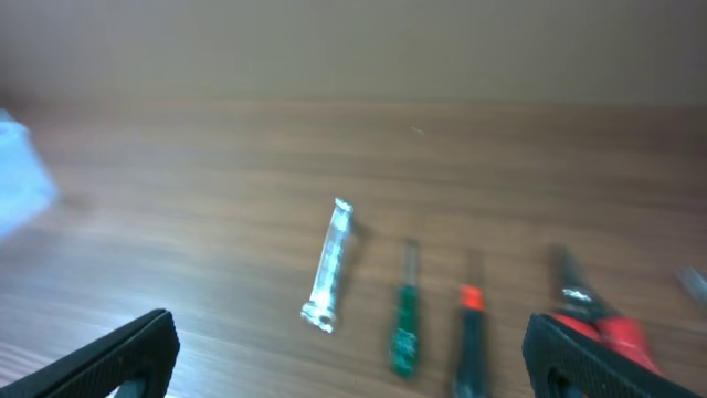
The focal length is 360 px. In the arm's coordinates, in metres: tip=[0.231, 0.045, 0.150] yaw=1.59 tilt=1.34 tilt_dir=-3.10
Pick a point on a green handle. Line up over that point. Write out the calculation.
Green handle: at (403, 342)
Where the gripper would land: below the image
Gap right in the image ≈ 0.021 m
Gap up in the image ≈ 0.083 m
Image right, in the arm's axes = (cos(yaw), sin(yaw)) = (cos(1.59), sin(1.59)) = (-0.019, 1.000)
Image up, in the arm's axes = (-sin(yaw), cos(yaw)) = (-1.000, -0.019)
Move = gap right * image right + gap up * image up = 0.021 * (-0.019, 1.000) + 0.083 * (-1.000, -0.019) = (-0.083, 0.019) m
New position = tip + move = (0.231, 0.045) + (-0.083, 0.019) = (0.148, 0.064) m
Distance to move = sqrt((-0.083)^2 + 0.019^2) = 0.085 m
Lined up before the move (within 0.02 m)? 0.085 >= 0.02, so no
